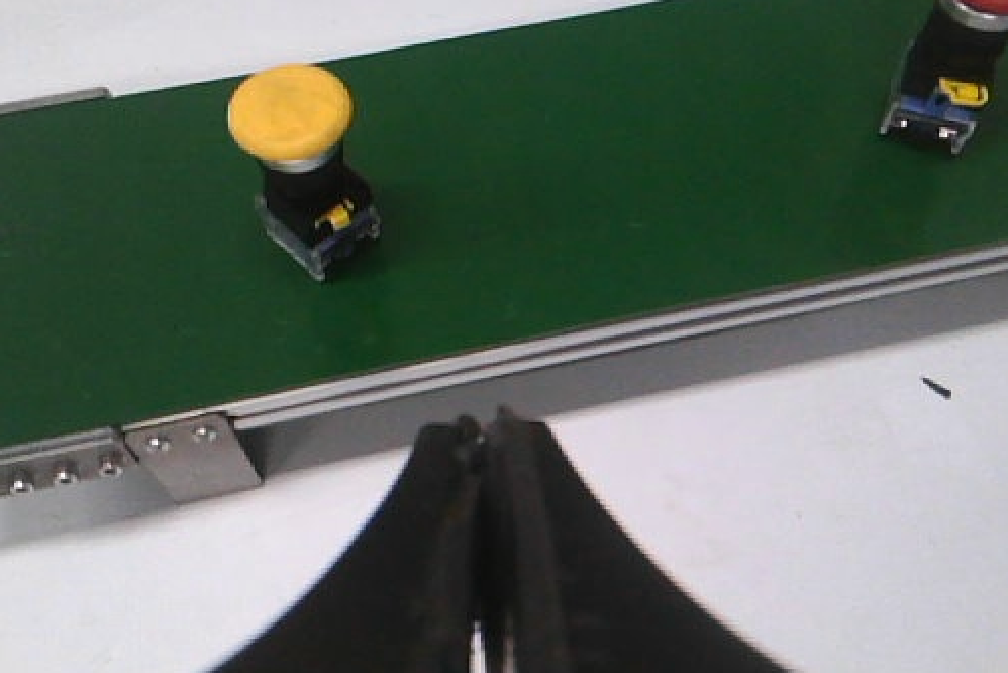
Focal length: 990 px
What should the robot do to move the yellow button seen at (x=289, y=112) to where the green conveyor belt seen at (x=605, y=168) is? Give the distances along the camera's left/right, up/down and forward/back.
0.108 m to the right; 0.010 m down; 0.074 m forward
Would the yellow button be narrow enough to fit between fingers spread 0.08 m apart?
Yes
